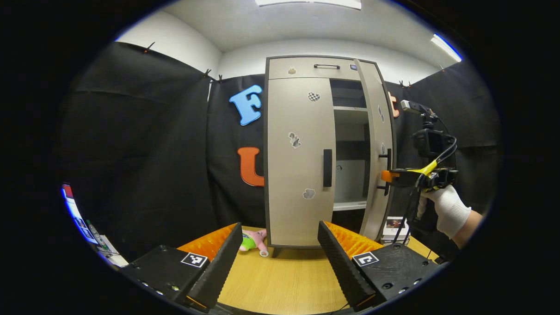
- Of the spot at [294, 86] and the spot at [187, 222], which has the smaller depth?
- the spot at [294, 86]
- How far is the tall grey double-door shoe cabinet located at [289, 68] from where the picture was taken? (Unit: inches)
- 20.7 in
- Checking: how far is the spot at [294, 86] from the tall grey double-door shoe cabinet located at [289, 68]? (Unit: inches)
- 4.6 in
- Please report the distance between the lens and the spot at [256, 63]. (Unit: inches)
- 54.4 in
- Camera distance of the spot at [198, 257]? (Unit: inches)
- 2.4 in
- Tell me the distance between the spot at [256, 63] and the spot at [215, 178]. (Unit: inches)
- 58.1 in
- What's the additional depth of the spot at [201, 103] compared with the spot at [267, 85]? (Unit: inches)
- 15.0 in
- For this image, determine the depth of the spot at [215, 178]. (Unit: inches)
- 41.9 in
